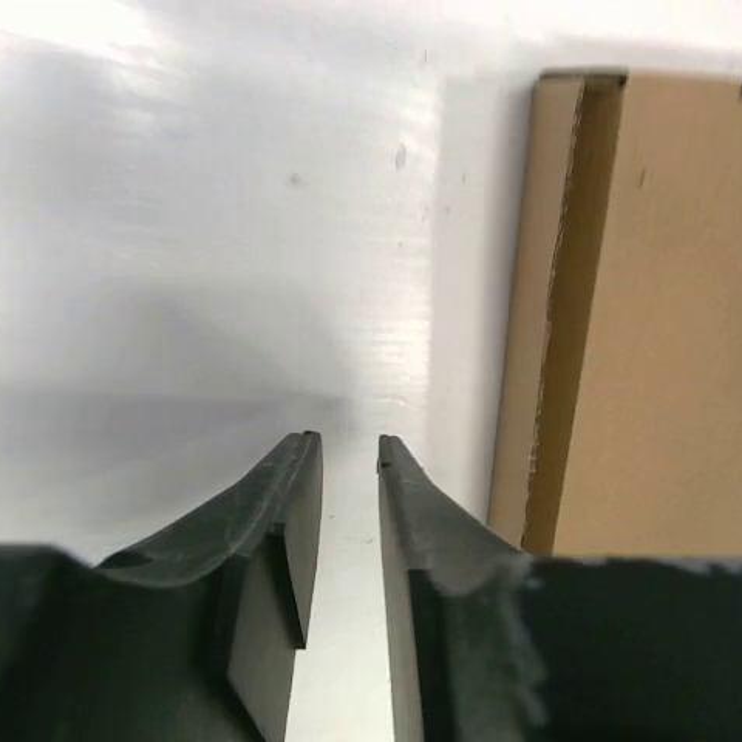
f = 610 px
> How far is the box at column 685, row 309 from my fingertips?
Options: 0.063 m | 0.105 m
0.105 m
